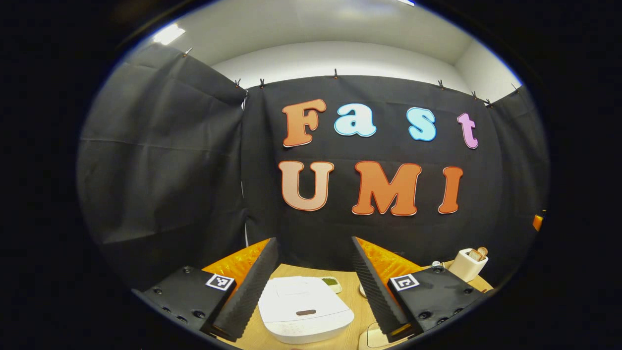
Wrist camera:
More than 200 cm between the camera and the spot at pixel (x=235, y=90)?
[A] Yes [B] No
B

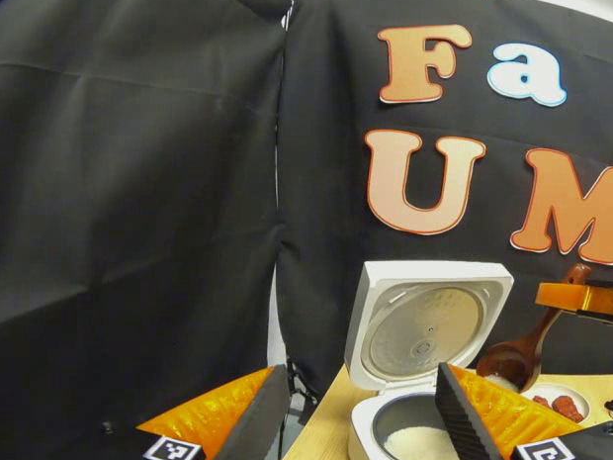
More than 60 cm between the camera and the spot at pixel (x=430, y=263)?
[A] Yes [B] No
B

